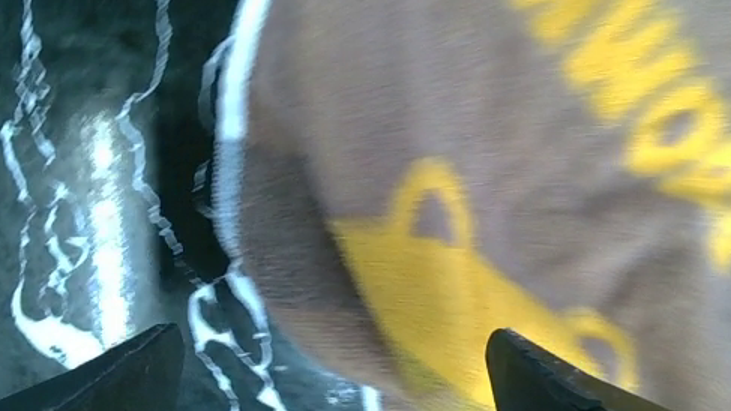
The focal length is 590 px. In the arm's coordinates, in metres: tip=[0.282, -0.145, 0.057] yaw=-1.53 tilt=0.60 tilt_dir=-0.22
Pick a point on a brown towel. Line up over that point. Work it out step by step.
Brown towel: at (535, 120)
Where the gripper would land: (318, 308)
Gap right in the picture ~ 0.074 m
Gap up in the picture ~ 0.055 m
Picture right, in the arm's axes = (cos(yaw), sin(yaw)) = (cos(-1.53), sin(-1.53)) = (0.041, -0.999)
Picture up, in the arm's axes = (-sin(yaw), cos(yaw)) = (0.999, 0.041)
Move = gap right * picture right + gap up * picture up = 0.074 * (0.041, -0.999) + 0.055 * (0.999, 0.041) = (0.058, -0.072) m
Goal = tip + move = (0.282, -0.145) + (0.058, -0.072) = (0.340, -0.217) m
Distance to move = sqrt(0.058**2 + (-0.072)**2) = 0.092 m
Lined up already (within 0.02 m)? 0.092 >= 0.02, so no
